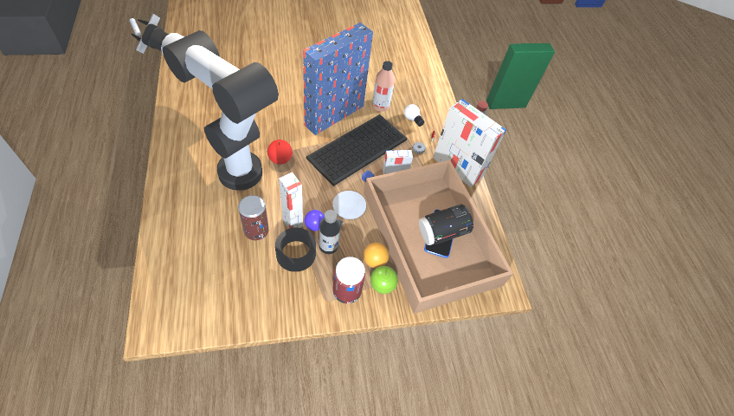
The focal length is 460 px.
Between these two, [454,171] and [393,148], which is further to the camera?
[393,148]

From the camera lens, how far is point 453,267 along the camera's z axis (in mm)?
1231

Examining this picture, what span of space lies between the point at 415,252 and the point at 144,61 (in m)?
2.12

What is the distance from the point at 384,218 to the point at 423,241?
139mm

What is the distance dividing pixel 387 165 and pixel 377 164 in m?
0.07

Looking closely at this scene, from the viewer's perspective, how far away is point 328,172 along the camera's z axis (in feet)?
4.42

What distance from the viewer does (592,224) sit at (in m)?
2.25

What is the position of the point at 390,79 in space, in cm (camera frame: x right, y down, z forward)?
(7.4, -40.0, 143.4)

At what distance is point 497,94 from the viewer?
2.53m

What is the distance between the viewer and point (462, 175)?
1389 mm

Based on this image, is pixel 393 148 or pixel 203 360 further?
pixel 203 360

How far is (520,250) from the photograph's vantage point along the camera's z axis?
6.969 ft

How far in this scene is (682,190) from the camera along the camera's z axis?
7.992 feet

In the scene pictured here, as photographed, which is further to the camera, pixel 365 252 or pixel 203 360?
pixel 203 360

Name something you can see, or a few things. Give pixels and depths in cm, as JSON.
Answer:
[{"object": "can", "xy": [254, 217], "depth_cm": 112.6}, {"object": "jar", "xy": [348, 280], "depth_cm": 104.8}, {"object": "ball", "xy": [376, 255], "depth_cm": 116.0}]

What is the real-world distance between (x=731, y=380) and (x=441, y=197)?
1.56 m

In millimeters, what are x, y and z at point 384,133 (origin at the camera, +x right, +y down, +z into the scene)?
(56, -238, 1461)

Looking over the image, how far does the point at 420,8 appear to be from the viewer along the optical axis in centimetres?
188.7
